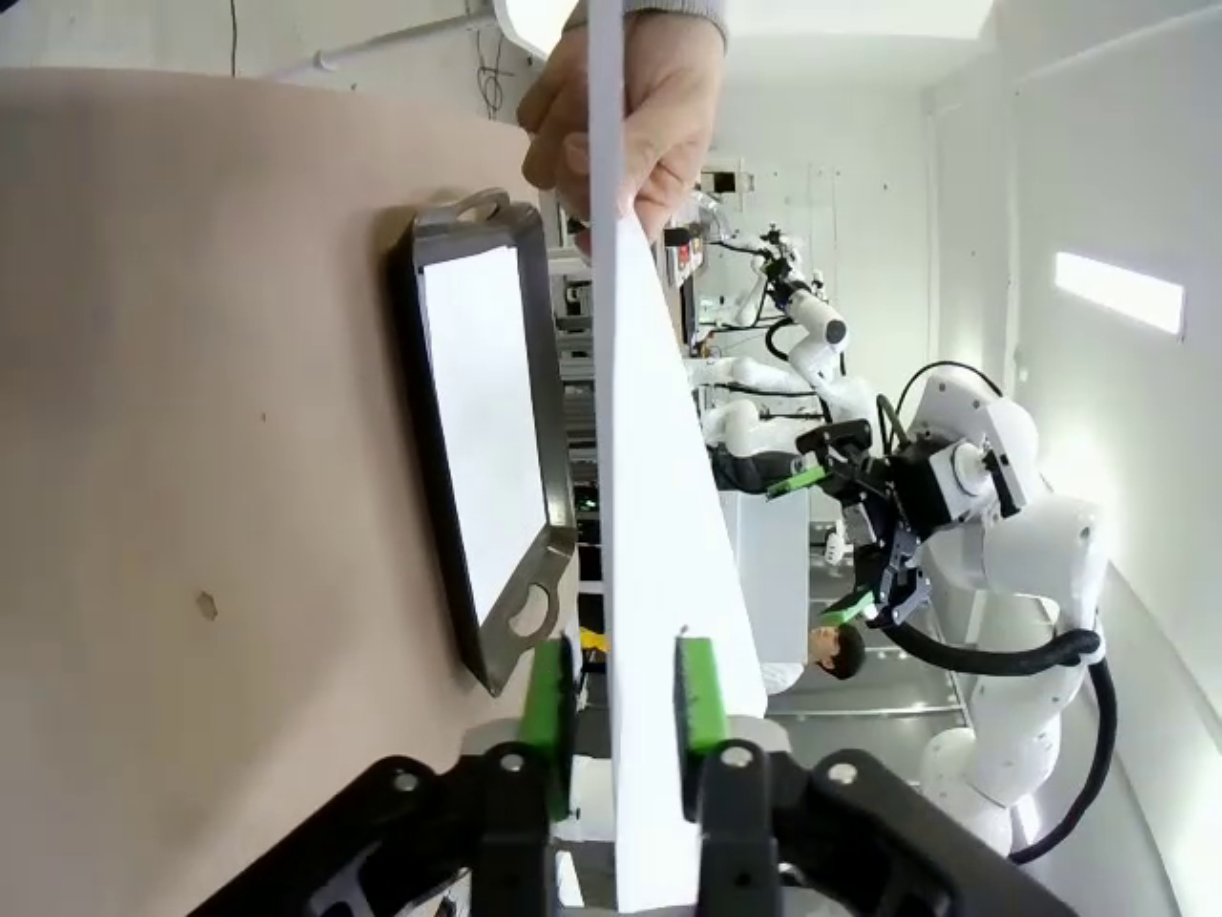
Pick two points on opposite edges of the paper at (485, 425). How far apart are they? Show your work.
Physical span ≈ 29.3 cm
Endpoints: (467, 258), (503, 585)
Apparent span = √((503 − 467)² + (585 − 258)²) = 329 px
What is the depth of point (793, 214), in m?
4.580
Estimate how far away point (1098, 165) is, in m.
2.216
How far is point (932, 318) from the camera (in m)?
4.713
